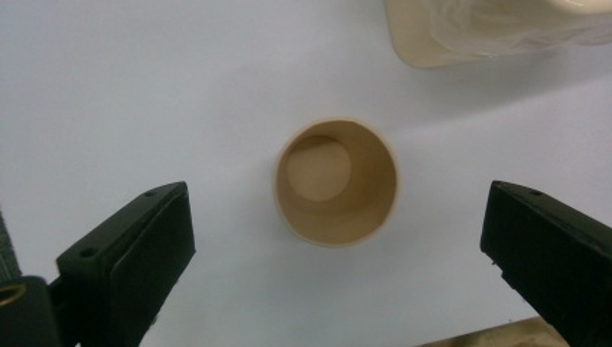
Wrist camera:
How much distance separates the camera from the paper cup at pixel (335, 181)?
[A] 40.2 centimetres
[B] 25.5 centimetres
[B] 25.5 centimetres
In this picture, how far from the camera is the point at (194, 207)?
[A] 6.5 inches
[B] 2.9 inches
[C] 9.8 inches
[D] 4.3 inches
[C] 9.8 inches
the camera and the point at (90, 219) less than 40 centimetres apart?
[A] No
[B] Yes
[B] Yes
